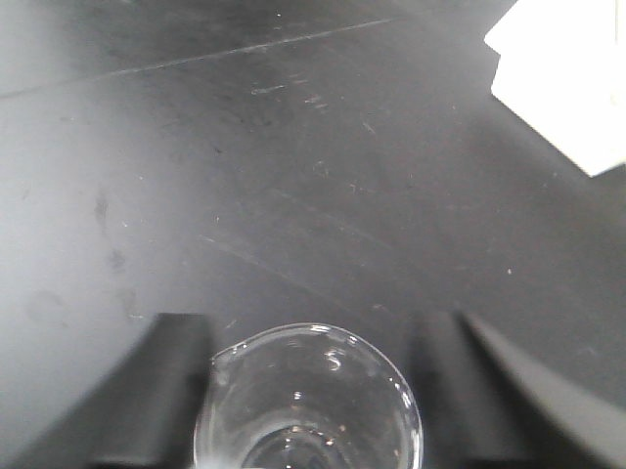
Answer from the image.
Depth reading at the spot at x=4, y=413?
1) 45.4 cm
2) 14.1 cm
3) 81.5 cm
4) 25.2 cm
4
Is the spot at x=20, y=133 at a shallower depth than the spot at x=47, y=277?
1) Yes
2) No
2
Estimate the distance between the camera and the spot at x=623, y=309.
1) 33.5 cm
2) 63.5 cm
1
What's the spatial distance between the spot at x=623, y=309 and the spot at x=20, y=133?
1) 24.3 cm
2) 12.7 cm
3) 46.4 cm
3
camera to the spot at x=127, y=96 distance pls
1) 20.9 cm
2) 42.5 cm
2
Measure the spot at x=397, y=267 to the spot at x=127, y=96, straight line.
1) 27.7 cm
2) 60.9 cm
1
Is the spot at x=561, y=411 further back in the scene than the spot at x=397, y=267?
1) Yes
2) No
2
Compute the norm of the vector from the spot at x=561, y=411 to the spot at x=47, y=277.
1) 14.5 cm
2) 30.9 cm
2
